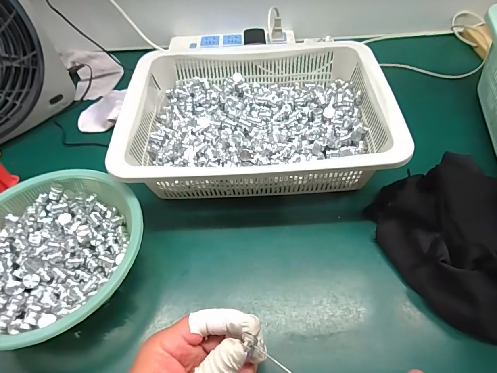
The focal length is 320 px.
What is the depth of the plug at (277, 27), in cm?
57.6
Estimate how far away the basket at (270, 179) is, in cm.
43.6
